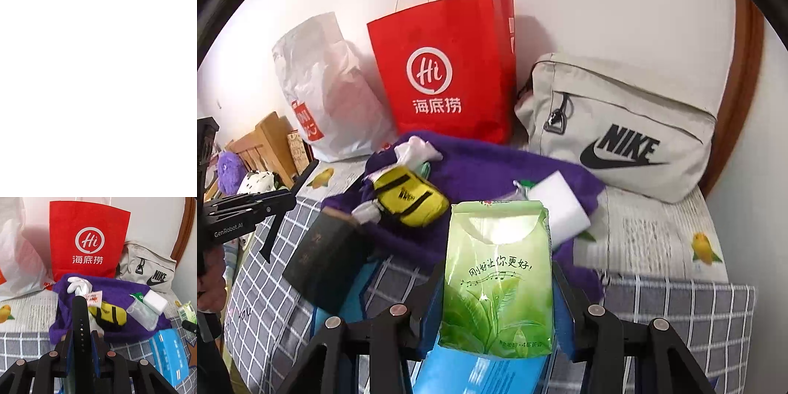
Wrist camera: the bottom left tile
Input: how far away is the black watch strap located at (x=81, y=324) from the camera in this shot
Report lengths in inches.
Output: 4.9 inches
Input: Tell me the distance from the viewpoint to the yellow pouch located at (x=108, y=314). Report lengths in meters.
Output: 0.260 meters
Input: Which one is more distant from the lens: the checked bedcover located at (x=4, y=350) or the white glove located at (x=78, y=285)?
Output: the white glove
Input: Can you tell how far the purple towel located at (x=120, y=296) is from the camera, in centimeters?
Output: 37.0 centimeters
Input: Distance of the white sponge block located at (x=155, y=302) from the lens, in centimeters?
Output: 32.1 centimeters
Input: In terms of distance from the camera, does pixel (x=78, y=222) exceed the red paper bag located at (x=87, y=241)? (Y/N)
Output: N
